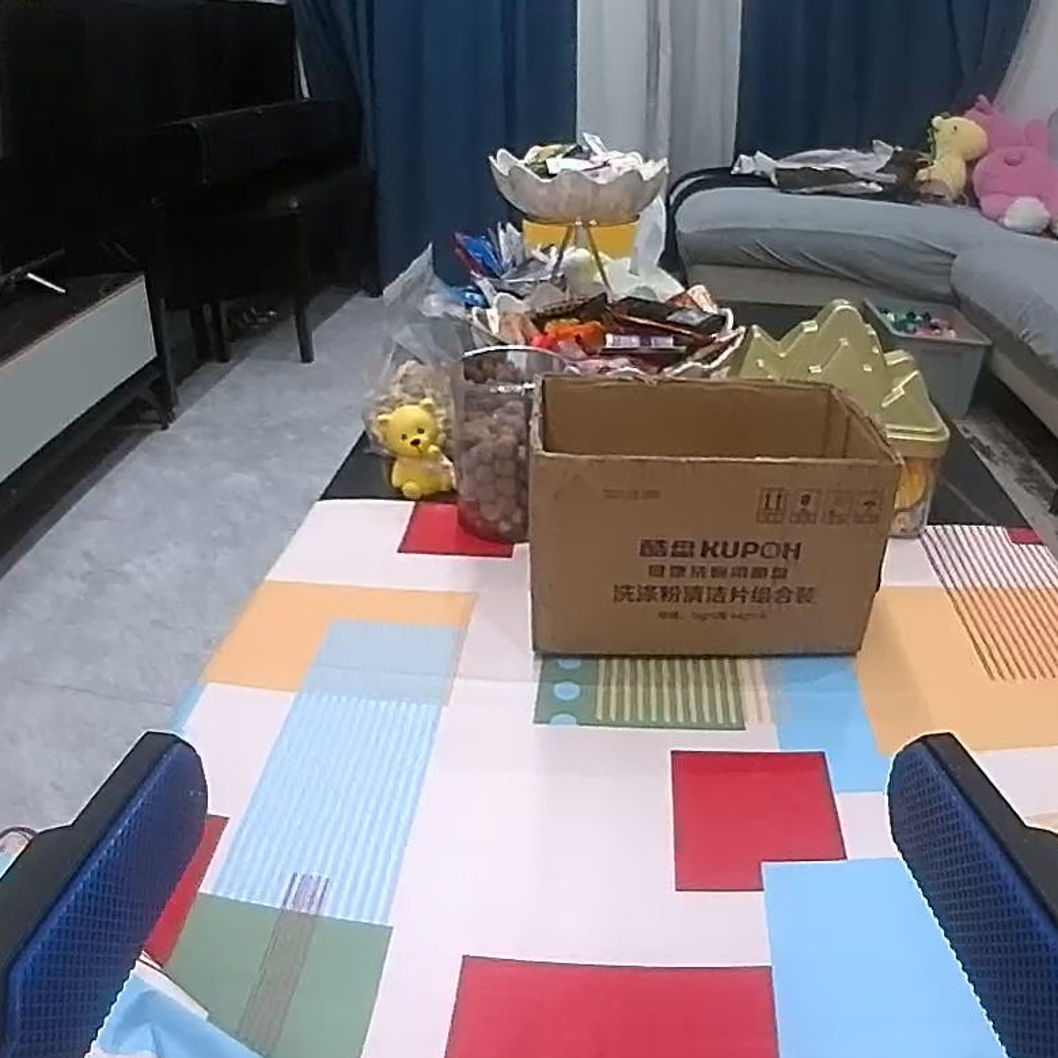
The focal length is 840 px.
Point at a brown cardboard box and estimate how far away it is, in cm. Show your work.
Pixel: (689, 514)
Edges: (530, 515), (889, 521)
Size in the image = sqrt((889 - 530)^2 + (521 - 515)^2) = 359 px
Physical size: about 22.9 cm
Depth = focal length * physical size / size in the image = 840 * 22.9 / 359 = 53.6 cm
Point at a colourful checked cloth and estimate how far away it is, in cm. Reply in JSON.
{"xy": [553, 997], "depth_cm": 34.6}
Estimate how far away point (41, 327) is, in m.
1.431
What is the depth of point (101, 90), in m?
1.638
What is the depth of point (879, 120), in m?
2.606
